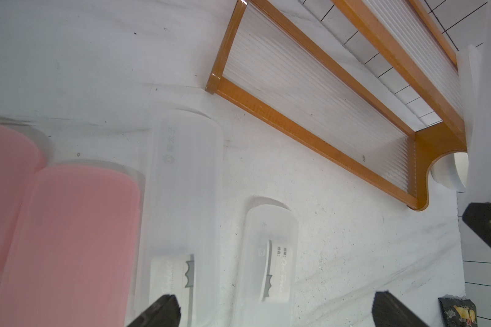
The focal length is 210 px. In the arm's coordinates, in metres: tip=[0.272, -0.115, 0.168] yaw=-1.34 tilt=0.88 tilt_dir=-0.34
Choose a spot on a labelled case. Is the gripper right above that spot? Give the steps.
Labelled case: at (185, 223)
Where the gripper would land: (189, 265)
Offset right in the picture ~ -0.007 m
Offset up in the picture ~ 0.041 m
Picture right, in the arm's axes = (cos(yaw), sin(yaw)) = (cos(-1.34), sin(-1.34)) = (0.229, -0.973)
Picture up, in the arm's axes = (-sin(yaw), cos(yaw)) = (0.973, 0.229)
Move = offset right * picture right + offset up * picture up = -0.007 * (0.229, -0.973) + 0.041 * (0.973, 0.229) = (0.038, 0.016) m
Target = tip + move = (0.272, -0.115) + (0.038, 0.016) = (0.310, -0.099) m
Length of the move = sqrt(0.038**2 + 0.016**2) = 0.041 m
Lined up (within 0.02 m)? 0.041 >= 0.02, so no
